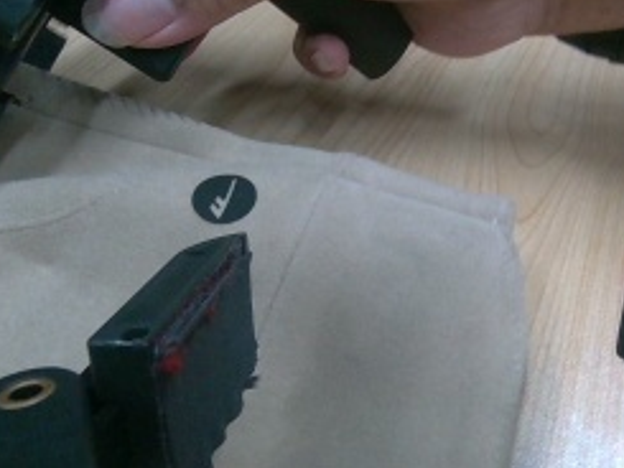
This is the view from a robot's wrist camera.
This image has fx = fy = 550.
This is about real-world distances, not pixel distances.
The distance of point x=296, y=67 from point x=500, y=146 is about 0.096m.
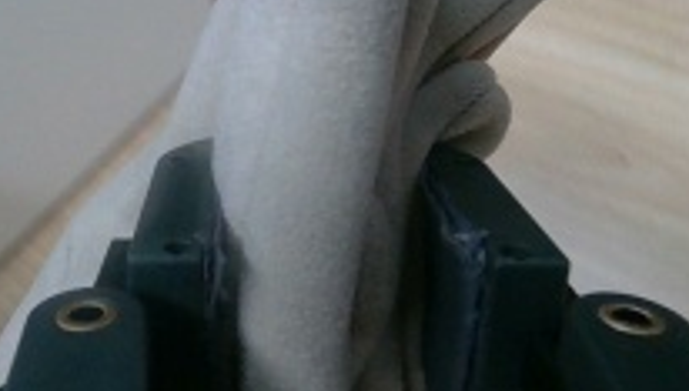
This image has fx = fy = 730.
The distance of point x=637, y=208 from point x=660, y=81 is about 0.059m.
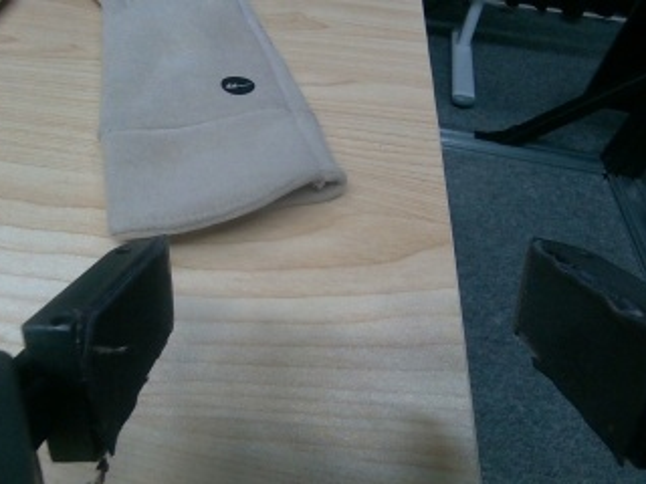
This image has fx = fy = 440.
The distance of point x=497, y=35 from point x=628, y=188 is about 0.873m.
